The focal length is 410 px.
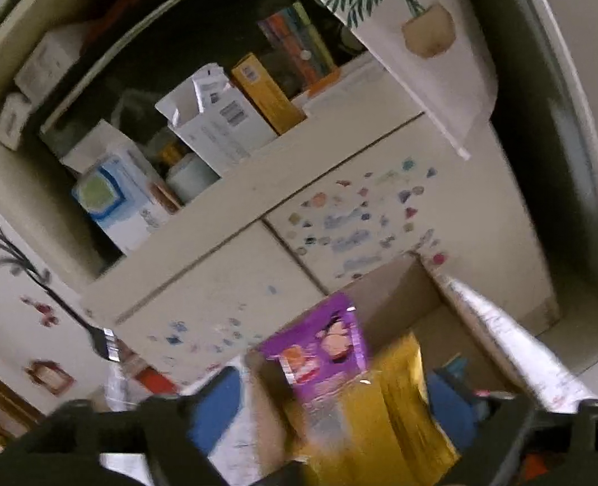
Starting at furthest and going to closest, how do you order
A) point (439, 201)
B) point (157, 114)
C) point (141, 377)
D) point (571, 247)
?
point (141, 377) > point (571, 247) > point (157, 114) > point (439, 201)

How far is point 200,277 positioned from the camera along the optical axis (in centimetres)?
46.6

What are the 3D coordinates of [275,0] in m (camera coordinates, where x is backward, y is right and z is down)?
(-0.405, -0.030, -0.268)

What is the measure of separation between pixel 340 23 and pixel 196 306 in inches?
14.41

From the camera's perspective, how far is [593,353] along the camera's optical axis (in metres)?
0.467

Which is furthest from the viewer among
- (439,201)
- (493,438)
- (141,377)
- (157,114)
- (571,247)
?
(141,377)

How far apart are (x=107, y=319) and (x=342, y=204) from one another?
12.91 inches

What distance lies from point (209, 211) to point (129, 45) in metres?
0.224

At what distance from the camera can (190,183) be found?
447 mm

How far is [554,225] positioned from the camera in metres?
0.574

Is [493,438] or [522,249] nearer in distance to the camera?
[493,438]

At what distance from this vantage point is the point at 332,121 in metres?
0.393

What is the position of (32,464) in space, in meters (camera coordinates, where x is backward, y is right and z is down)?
(-0.055, -0.048, 0.037)

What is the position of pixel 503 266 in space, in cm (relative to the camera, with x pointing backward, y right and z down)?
(-47.9, 25.6, 2.7)

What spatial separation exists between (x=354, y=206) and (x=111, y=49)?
1.058 ft

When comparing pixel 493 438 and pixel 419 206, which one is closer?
pixel 493 438

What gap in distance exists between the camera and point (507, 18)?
13.81 inches

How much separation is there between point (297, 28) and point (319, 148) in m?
0.144

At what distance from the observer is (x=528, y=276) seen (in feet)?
1.609

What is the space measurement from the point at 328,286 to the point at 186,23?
0.349 metres

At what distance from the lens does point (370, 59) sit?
1.269ft

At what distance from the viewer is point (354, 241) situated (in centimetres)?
45.2
